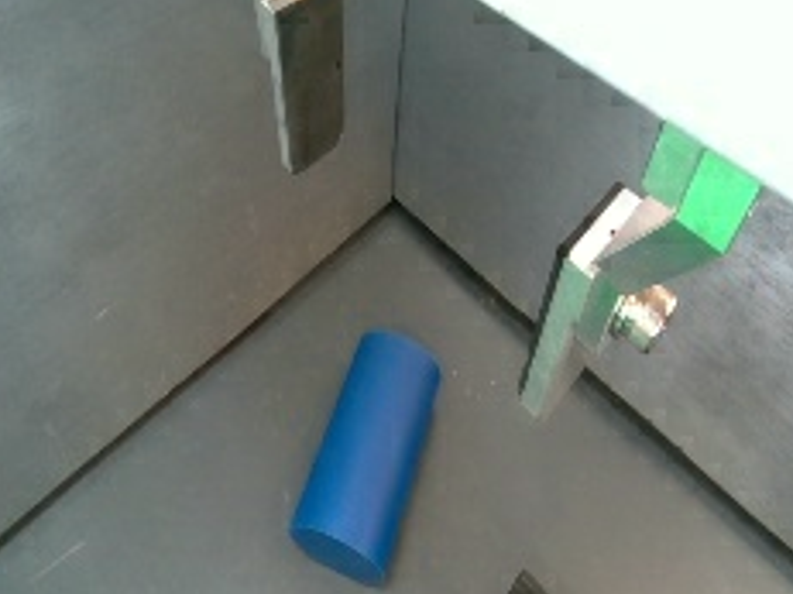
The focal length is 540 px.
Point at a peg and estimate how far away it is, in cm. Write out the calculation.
Position in the image: (372, 454)
Edges: (324, 442), (416, 468)
Size in pixels = sqrt((416 - 324)^2 + (468 - 442)^2) = 96 px
Physical size: about 5.1 cm
Distance from the camera = focal length * physical size / size in pixels = 540 * 5.1 / 96 = 28.7 cm
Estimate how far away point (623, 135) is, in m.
0.327
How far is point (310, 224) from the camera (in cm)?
37.3
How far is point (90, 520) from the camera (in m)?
0.299
